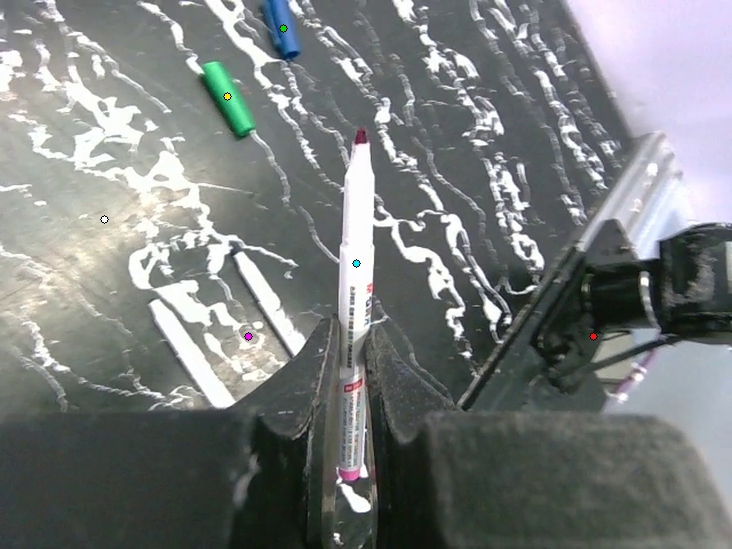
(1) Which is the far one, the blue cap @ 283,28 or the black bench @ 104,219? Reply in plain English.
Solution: Looks like the blue cap.
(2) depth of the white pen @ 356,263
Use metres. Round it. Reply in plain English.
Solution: 0.13 m from the camera.
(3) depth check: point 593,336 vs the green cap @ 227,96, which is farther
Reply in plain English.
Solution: Farther: point 593,336
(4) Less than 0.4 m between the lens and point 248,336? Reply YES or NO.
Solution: YES
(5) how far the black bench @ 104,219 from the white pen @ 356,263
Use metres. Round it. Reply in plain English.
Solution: About 0.16 m apart.
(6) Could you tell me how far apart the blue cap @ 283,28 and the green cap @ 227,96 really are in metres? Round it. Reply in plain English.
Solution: Looks like 0.07 m.
